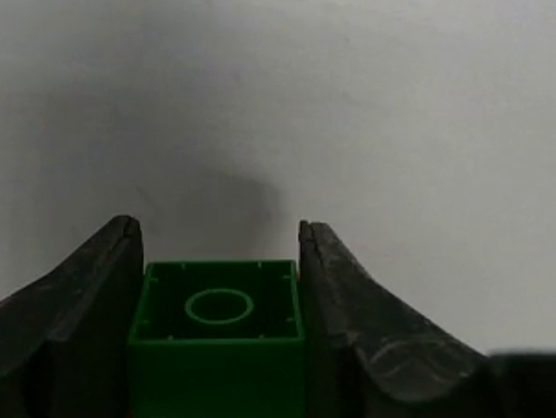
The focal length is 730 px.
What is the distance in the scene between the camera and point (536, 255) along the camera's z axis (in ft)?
0.643

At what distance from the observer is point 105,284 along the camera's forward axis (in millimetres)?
107

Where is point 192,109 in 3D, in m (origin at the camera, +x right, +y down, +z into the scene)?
(-0.020, -0.023, 0.163)

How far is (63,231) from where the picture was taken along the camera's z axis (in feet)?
0.554

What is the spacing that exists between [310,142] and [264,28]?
0.029 meters

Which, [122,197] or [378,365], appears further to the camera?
[122,197]

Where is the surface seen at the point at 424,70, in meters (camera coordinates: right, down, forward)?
(0.034, -0.033, 0.170)

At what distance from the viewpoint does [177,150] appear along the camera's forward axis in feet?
0.546

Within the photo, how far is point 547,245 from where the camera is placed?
0.641 feet

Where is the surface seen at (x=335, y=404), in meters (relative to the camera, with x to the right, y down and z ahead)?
(0.006, 0.022, 0.083)

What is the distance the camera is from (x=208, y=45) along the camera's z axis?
15.8 centimetres

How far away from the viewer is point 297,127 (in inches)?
6.68

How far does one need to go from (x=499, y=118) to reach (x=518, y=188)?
0.066ft

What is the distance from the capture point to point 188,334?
0.455 feet

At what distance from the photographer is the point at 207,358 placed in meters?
0.125

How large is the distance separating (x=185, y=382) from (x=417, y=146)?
8.4cm

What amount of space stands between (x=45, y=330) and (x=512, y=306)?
146 mm

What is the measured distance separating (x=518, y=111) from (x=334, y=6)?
5.4cm

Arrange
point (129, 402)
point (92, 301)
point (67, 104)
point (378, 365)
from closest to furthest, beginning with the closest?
point (378, 365) → point (92, 301) → point (129, 402) → point (67, 104)

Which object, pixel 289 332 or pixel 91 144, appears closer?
pixel 289 332

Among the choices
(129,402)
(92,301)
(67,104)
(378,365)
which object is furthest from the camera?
(67,104)

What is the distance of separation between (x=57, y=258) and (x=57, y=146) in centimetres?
2.8

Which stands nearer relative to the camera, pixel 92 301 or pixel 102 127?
pixel 92 301
